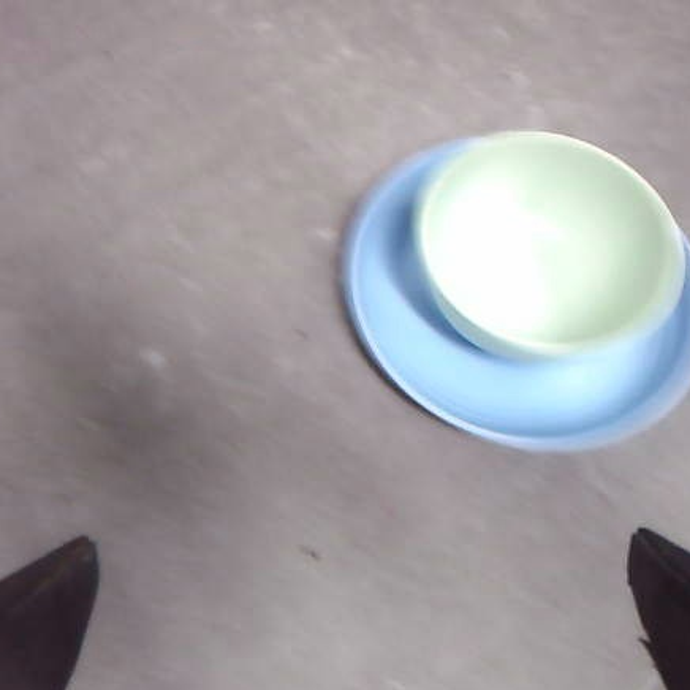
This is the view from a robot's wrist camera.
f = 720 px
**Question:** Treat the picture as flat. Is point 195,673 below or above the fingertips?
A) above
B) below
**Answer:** B

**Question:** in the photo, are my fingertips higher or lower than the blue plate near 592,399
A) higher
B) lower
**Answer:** B

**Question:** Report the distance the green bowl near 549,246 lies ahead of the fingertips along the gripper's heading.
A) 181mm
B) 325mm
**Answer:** B

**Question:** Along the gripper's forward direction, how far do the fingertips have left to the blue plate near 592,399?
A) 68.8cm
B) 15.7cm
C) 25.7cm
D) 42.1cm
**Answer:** C

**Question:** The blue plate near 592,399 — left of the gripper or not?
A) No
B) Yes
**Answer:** A

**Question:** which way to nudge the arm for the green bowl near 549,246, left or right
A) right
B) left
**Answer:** A

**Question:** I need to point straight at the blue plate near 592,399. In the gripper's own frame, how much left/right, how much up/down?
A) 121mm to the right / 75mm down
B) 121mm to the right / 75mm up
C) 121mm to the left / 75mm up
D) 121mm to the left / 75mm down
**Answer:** A

